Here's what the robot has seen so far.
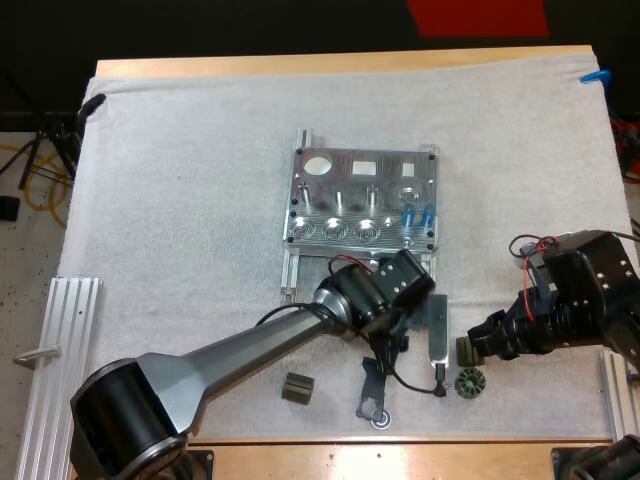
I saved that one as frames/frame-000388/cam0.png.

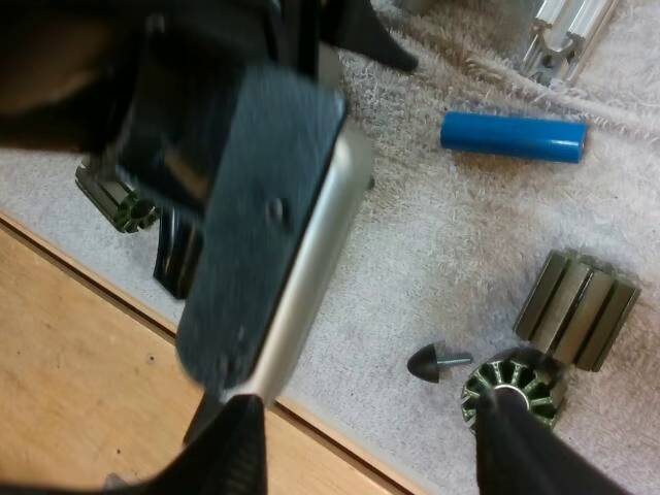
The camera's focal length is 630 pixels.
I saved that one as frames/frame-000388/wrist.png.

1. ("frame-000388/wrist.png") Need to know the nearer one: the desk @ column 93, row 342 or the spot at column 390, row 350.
The spot at column 390, row 350
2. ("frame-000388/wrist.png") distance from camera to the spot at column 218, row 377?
16.6 cm
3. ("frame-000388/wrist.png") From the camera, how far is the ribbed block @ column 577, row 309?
26.0 cm
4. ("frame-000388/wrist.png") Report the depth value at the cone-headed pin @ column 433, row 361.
30.8 cm
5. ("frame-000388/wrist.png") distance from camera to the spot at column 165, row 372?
39.8 cm
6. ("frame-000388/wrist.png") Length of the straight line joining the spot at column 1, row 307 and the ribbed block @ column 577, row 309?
40.2 cm
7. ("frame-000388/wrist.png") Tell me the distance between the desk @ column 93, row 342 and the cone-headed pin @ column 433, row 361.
24.2 cm
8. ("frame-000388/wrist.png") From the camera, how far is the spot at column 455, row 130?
30.3 cm
